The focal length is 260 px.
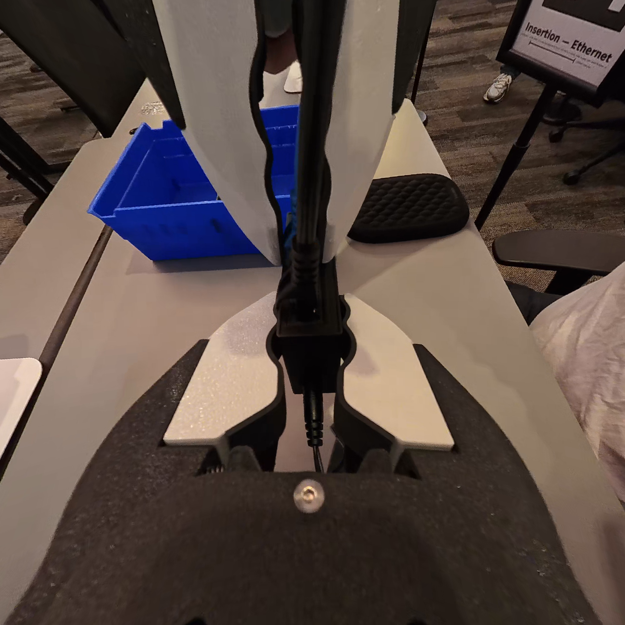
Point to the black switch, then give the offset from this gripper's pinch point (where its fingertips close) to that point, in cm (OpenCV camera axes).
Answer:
(309, 358), offset (0.0, 2.6, -4.3)

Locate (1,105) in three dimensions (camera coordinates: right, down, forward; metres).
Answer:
(-3.232, -2.144, 2.722)

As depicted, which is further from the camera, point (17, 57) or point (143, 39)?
point (17, 57)

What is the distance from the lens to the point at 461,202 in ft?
1.242

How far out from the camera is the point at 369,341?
0.095 m

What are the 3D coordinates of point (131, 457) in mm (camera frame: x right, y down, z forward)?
(-40, 32, 59)

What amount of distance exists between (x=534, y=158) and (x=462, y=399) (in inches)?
81.74

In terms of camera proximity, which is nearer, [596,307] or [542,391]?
[542,391]

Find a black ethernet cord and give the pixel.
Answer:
[306, 169]

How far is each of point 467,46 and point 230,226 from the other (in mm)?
3335

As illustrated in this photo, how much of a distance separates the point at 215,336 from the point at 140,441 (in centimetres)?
4.1

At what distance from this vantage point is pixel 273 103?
66.7 centimetres

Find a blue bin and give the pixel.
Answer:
(169, 202)

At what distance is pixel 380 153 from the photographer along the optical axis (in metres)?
0.091

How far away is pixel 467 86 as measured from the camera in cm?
197.1

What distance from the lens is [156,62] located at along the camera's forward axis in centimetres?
7.2

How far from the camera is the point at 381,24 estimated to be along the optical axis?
0.073 meters

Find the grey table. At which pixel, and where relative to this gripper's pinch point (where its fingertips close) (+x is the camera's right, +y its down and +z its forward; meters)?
(135, 321), offset (-0.237, 0.020, 0.208)

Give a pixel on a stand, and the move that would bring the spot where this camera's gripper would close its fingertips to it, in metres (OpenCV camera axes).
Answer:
(568, 40), offset (0.467, -0.488, 0.334)

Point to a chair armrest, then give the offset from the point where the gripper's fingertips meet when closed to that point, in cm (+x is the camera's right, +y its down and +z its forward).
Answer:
(558, 250), offset (44.4, -10.4, 32.9)

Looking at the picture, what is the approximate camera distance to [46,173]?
1930 mm

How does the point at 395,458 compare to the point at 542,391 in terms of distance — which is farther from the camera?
the point at 542,391

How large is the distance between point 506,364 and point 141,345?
42.7cm
